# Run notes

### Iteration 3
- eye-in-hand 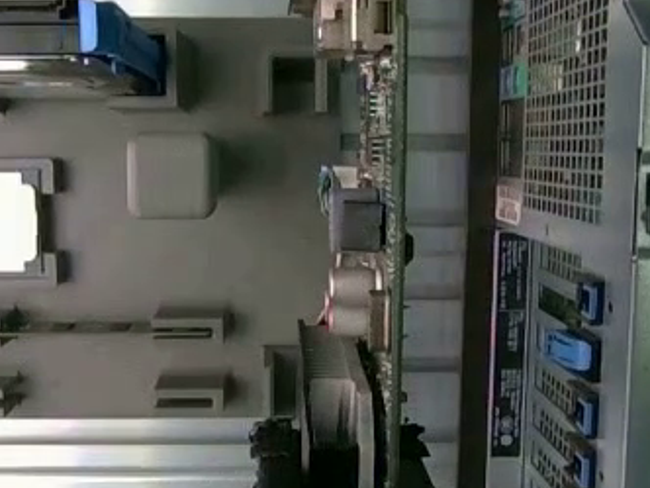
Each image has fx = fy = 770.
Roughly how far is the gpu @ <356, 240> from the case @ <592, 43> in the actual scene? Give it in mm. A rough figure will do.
176 millimetres

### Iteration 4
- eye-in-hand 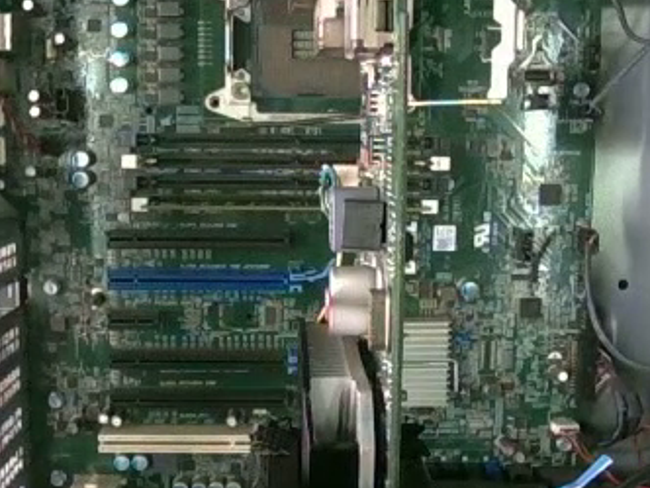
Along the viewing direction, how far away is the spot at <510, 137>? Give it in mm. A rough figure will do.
389 millimetres
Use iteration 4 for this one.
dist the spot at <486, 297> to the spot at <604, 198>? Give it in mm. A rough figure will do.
81 millimetres
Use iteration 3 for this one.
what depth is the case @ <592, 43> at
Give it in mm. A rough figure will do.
276 millimetres
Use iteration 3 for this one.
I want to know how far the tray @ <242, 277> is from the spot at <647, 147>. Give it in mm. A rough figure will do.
223 millimetres
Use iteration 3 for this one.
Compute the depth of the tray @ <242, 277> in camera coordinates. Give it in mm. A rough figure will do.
406 millimetres
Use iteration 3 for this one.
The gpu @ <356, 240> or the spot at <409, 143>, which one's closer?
the gpu @ <356, 240>
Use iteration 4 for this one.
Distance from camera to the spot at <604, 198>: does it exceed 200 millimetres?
yep
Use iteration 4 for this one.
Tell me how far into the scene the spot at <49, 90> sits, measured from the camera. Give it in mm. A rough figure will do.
371 millimetres
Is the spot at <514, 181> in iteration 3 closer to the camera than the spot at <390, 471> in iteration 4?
nope
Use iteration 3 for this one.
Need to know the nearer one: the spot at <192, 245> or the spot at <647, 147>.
the spot at <647, 147>
